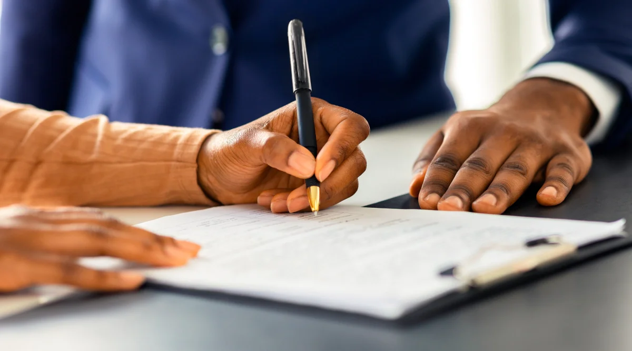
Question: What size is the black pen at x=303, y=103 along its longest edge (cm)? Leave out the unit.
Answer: 14.4

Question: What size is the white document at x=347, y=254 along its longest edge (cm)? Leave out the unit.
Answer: 27.8

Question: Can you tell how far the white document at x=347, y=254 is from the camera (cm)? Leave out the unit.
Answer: 47.9

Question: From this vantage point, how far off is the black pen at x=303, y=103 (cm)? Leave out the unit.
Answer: 62.0

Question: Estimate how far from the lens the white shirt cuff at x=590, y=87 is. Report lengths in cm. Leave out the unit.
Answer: 75.7

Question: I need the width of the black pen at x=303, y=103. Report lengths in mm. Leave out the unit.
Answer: 10

